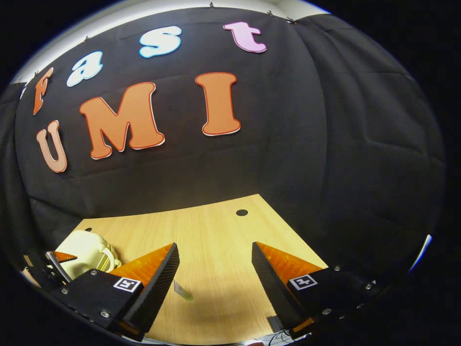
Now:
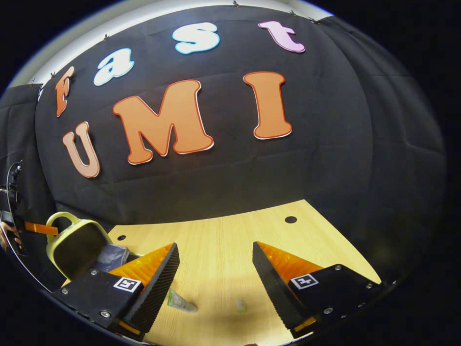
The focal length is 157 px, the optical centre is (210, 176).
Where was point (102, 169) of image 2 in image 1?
[69, 164]
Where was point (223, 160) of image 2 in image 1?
[175, 155]
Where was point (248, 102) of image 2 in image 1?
[199, 101]
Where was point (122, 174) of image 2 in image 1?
[86, 168]
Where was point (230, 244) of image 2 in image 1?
[181, 234]
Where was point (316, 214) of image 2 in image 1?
[267, 208]
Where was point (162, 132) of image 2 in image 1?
[120, 129]
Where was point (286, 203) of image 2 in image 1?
[239, 197]
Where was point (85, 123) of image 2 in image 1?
[56, 122]
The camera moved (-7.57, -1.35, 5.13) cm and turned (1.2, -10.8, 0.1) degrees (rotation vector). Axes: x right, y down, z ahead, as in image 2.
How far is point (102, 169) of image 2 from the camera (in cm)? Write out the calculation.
Match in image 1: (69, 164)
Lens distortion: too large to triangulate
Estimated depth: about 61.2 cm
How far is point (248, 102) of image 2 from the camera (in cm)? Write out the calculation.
Match in image 1: (199, 101)
Lens distortion: too large to triangulate
Estimated depth: about 48.8 cm
